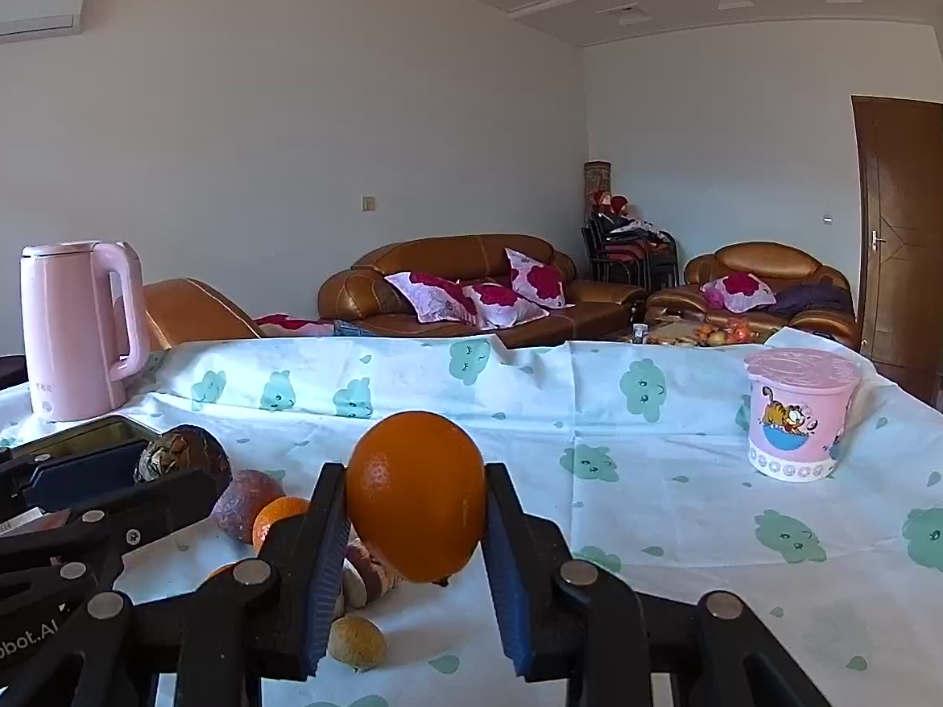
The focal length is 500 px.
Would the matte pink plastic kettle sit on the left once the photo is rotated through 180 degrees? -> no
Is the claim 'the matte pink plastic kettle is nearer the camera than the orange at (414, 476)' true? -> no
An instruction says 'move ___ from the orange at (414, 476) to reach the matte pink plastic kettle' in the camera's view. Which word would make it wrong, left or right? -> right
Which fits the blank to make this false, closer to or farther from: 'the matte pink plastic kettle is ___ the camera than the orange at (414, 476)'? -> closer to
